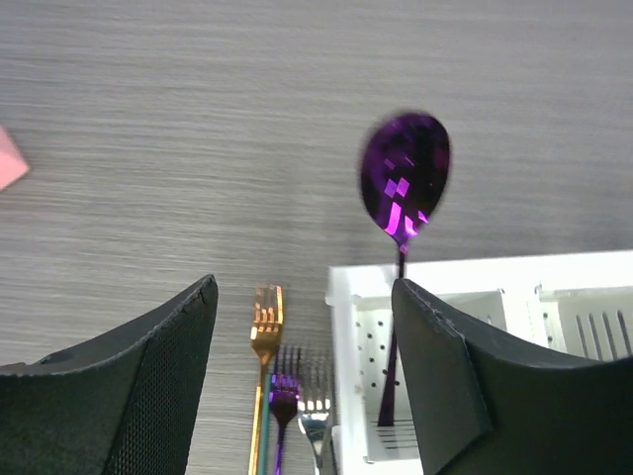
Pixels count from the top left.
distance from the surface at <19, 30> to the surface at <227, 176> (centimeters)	28
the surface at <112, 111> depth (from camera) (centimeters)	37
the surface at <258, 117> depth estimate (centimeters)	36
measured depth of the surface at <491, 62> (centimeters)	38
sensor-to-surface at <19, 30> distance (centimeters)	39
